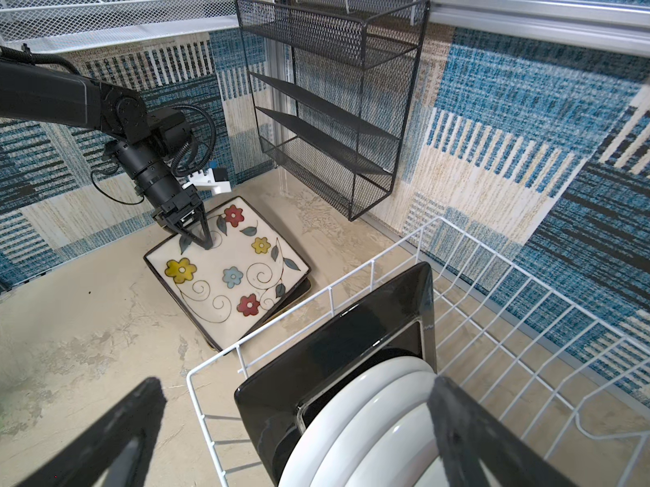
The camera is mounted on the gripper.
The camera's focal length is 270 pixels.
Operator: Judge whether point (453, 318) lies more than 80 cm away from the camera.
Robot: no
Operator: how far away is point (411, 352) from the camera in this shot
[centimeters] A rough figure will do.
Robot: I'd say 28 cm.
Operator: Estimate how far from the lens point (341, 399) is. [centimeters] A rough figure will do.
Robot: 22 cm, roughly.
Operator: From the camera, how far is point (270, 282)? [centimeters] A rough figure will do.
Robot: Maybe 49 cm.
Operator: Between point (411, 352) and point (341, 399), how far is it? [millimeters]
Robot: Approximately 89 mm.
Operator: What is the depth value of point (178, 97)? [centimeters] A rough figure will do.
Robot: Somewhere near 58 cm.
